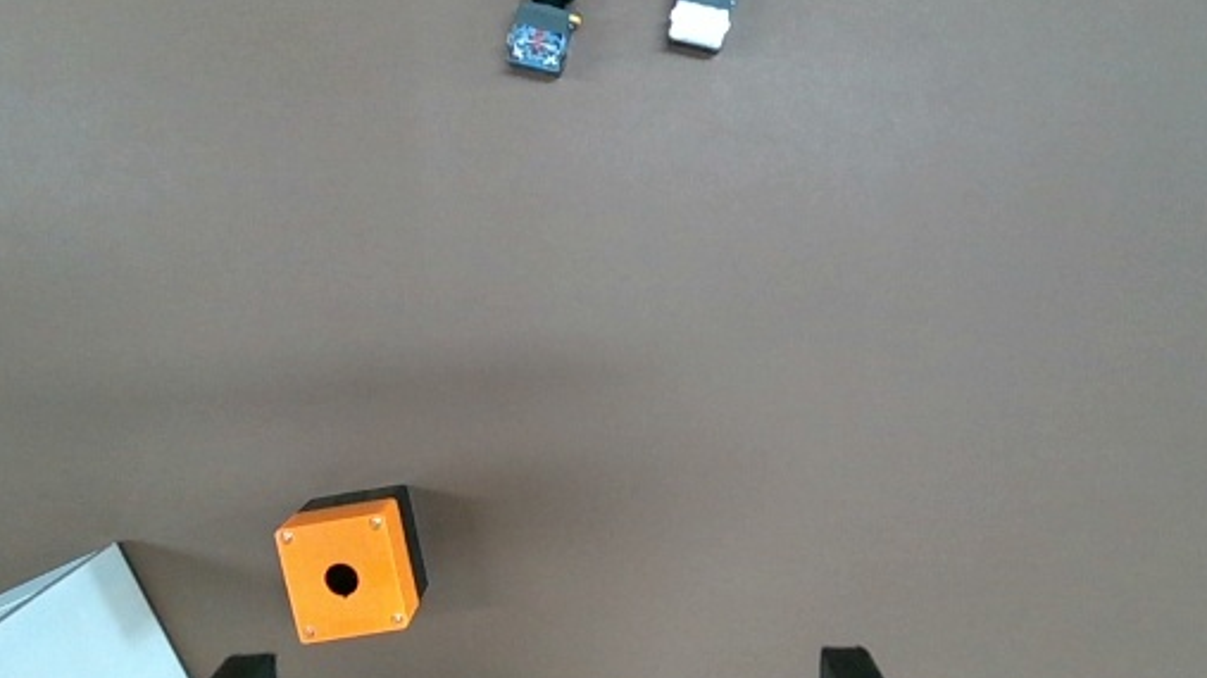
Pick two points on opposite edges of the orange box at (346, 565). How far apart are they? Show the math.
Real span ≈ 8.7 cm
Endpoints: (284, 576), (420, 554)
Span in pixels = √((420 − 284)² + (576 − 554)²) = 138 px
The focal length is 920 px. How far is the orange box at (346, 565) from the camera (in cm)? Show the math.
Depth = focal length × real span ÷ span in pixels = 920 × 8.7 ÷ 138 = 58.0 cm
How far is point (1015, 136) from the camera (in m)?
0.598
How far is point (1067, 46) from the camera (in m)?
0.589
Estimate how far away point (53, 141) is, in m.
0.608
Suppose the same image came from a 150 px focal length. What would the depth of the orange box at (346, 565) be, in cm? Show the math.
Depth = focal length × real span ÷ span in pixels = 150 × 8.7 ÷ 138 = 9.5 cm
